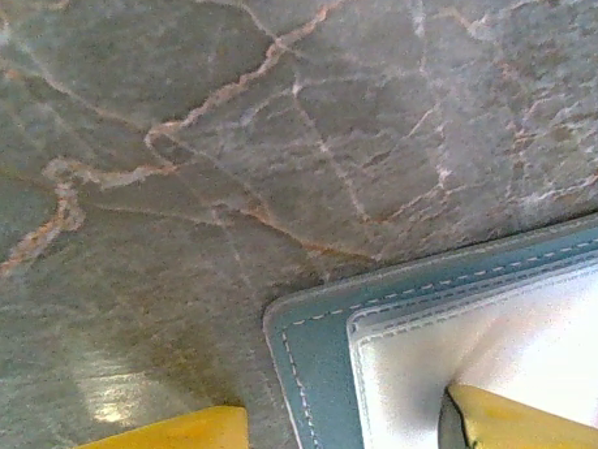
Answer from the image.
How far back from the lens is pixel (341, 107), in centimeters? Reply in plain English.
Seen from the camera, pixel (341, 107) lies at a depth of 6.4 cm.
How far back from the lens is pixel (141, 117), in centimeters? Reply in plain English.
Seen from the camera, pixel (141, 117) lies at a depth of 6.0 cm.
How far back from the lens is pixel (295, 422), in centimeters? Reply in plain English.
Seen from the camera, pixel (295, 422) lies at a depth of 9.5 cm.
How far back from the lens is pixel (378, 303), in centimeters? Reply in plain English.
Seen from the camera, pixel (378, 303) lies at a depth of 8.2 cm.
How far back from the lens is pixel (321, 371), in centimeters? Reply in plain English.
Seen from the camera, pixel (321, 371) lies at a depth of 8.8 cm.
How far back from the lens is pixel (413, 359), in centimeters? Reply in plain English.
Seen from the camera, pixel (413, 359) lies at a depth of 8.9 cm.
